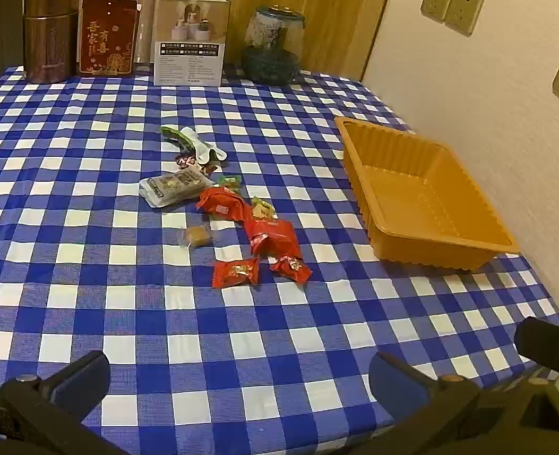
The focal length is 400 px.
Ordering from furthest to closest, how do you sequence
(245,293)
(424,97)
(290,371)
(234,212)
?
(424,97) → (234,212) → (245,293) → (290,371)

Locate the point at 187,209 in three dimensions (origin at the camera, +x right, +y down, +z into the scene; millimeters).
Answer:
(-107, -22, 452)

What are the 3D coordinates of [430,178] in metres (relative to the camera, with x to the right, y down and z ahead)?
(0.256, -0.084, 0.632)

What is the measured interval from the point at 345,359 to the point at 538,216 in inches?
16.32

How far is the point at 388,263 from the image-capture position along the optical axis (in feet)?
1.49

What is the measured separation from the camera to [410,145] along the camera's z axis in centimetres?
61.3

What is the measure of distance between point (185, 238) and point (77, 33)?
0.54 m

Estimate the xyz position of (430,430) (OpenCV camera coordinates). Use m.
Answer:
(0.032, 0.041, 0.069)

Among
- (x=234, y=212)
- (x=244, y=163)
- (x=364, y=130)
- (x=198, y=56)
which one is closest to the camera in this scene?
(x=234, y=212)

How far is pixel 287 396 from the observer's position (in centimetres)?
29.8

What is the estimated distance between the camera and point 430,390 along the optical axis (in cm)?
9.6

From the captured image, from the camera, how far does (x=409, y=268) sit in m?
0.46

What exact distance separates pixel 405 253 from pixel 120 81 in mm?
604

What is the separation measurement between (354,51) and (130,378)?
910 mm

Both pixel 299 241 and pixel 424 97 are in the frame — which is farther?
pixel 424 97

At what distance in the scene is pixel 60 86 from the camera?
630 millimetres

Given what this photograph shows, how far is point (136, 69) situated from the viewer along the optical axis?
752mm

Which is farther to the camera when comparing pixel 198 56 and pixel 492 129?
pixel 198 56

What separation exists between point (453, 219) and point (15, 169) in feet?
2.04

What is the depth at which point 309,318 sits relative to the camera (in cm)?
36.6

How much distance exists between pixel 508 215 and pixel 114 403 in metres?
0.62

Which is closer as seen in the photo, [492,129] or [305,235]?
[305,235]

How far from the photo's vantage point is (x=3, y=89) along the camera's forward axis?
1.925 feet
